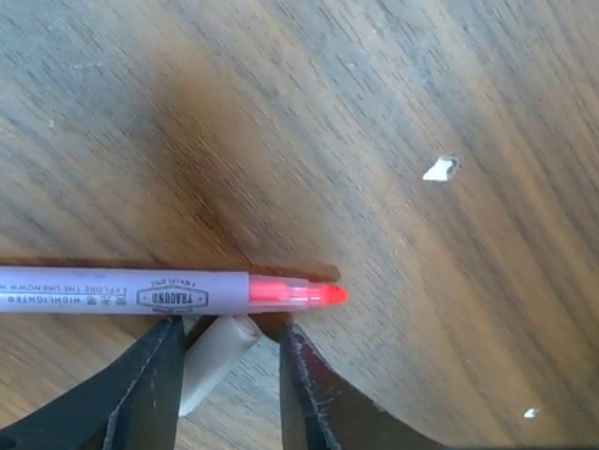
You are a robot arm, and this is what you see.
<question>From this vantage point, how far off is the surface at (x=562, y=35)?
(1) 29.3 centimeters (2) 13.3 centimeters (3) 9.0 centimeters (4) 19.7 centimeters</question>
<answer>2</answer>
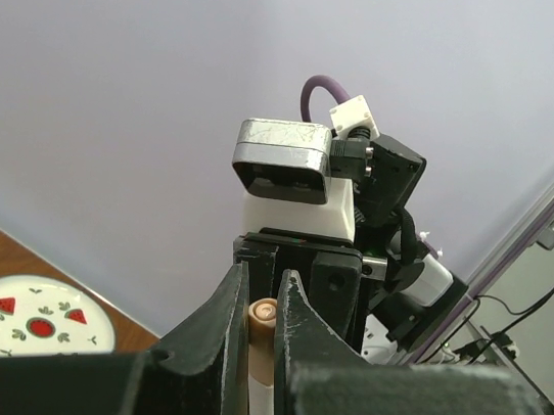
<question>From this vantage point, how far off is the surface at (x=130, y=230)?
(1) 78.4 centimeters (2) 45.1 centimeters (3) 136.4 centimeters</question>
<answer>1</answer>
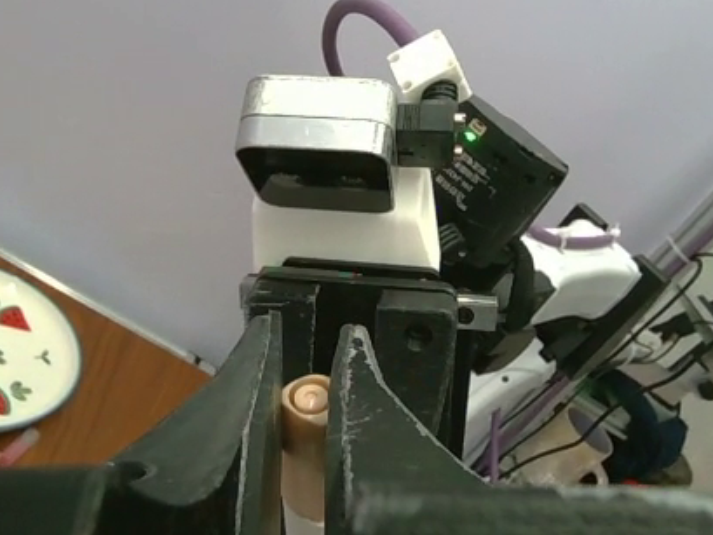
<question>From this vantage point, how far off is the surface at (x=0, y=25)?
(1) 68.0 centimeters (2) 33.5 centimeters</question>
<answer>1</answer>
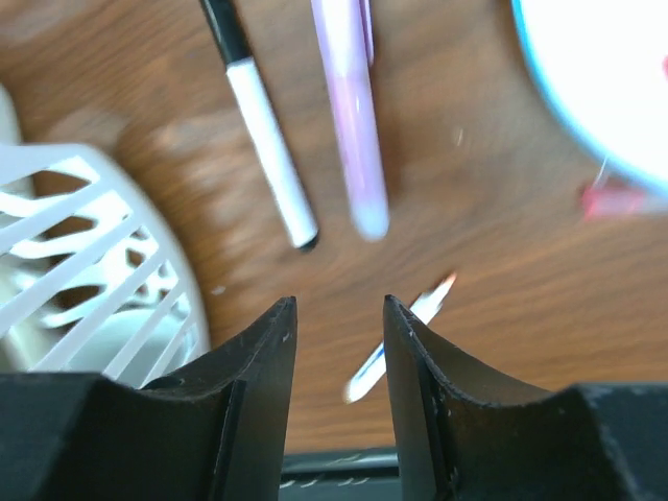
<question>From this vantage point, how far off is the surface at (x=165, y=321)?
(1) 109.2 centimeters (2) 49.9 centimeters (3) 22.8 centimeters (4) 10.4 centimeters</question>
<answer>3</answer>
